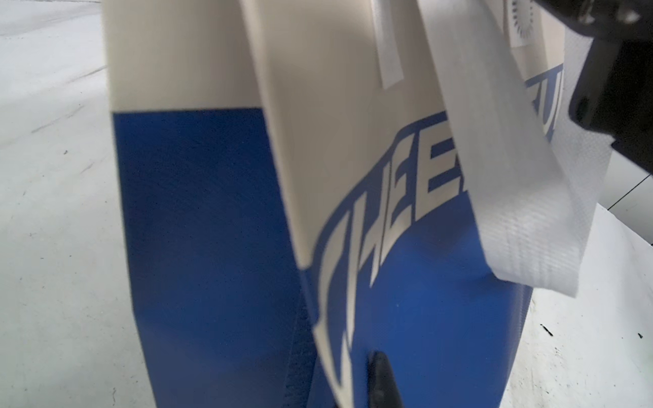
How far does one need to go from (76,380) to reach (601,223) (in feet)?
1.95

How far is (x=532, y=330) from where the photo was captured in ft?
1.01

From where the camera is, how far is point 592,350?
0.32 meters

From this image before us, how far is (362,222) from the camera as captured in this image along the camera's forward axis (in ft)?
0.27

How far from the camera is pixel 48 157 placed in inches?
10.48

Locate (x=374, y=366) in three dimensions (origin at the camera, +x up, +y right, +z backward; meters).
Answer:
(-0.038, 0.012, -0.088)

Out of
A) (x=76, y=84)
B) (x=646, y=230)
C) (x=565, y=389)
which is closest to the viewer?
(x=565, y=389)

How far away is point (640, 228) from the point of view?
1.721 ft

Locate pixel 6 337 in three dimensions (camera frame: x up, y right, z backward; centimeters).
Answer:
(-6.3, -16.3, -19.7)

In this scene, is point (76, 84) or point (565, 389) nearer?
point (565, 389)

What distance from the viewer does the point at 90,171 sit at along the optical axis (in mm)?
270

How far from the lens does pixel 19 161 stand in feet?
0.85

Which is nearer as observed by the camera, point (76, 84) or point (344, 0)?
point (344, 0)

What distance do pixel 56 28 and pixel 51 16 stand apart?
2.1cm

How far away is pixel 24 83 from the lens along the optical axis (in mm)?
299

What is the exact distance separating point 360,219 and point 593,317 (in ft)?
1.28

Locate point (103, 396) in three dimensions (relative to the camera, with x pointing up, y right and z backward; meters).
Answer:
(-0.091, -0.113, -0.194)

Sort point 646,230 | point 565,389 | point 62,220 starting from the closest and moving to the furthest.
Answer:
point 62,220, point 565,389, point 646,230

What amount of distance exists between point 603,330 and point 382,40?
0.41 metres

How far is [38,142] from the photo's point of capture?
0.890 feet

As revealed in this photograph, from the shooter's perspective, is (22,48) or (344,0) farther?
(22,48)

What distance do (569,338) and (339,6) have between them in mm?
375
